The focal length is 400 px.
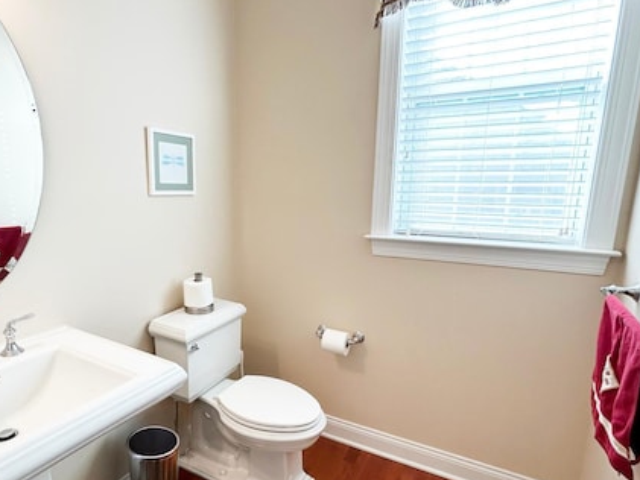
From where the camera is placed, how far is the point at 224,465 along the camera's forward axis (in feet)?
5.79

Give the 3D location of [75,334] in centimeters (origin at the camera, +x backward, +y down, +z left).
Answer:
(-126, 32, 84)

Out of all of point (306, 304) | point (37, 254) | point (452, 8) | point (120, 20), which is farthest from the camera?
point (306, 304)

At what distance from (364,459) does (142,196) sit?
164 cm

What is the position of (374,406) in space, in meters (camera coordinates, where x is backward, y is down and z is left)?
(-2.04, 0.85, -0.26)

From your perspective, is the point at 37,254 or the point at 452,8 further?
the point at 452,8

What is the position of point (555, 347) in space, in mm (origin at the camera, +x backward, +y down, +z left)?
(-1702, 432, -915)

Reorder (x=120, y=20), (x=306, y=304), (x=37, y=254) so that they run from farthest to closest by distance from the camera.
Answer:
(x=306, y=304), (x=120, y=20), (x=37, y=254)

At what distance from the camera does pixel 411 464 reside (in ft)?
6.50

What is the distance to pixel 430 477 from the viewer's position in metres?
1.91

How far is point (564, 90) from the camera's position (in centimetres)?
163

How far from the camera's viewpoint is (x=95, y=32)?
1382 millimetres

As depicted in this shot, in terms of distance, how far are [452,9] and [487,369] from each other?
1.49 m

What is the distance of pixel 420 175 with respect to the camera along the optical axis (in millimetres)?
1867

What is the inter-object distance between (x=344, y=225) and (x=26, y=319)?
1.36 m

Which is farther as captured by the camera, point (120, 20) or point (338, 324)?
point (338, 324)

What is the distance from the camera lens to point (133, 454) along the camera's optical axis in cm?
141

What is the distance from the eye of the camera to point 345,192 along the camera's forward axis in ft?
6.45

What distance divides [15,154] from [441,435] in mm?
2054

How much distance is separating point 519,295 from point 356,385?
2.85 feet

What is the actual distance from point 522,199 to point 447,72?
0.60m

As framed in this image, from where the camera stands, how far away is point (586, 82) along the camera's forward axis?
5.24ft

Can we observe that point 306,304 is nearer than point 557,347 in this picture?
No
